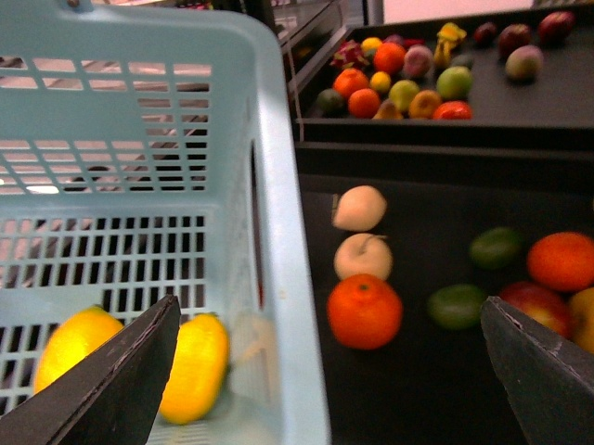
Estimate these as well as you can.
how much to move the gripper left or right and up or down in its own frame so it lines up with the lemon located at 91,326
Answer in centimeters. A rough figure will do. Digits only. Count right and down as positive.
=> -17, +14
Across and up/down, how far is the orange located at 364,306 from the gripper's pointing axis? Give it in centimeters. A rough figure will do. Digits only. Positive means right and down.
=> +8, +25
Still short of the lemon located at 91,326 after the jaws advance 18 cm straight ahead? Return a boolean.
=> false
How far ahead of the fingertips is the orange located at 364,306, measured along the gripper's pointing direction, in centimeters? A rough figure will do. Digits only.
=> 28
